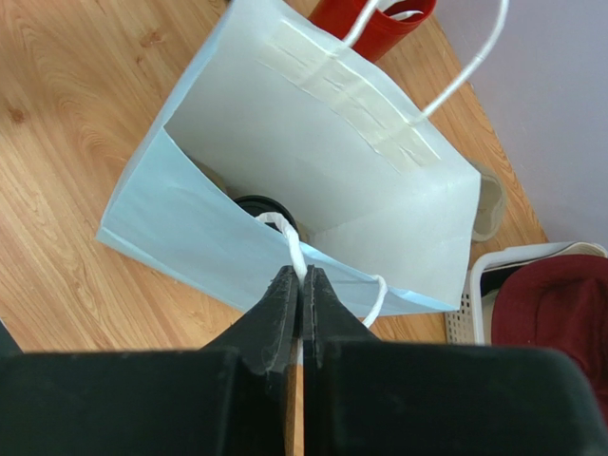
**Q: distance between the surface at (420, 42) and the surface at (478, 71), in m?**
0.102 m

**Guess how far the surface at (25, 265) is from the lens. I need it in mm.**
413 mm

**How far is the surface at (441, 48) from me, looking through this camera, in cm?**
64.0 cm

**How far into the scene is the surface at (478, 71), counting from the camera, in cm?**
63.5 cm

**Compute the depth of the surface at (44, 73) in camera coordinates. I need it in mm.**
431 mm

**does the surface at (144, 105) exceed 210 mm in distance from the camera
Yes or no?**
yes

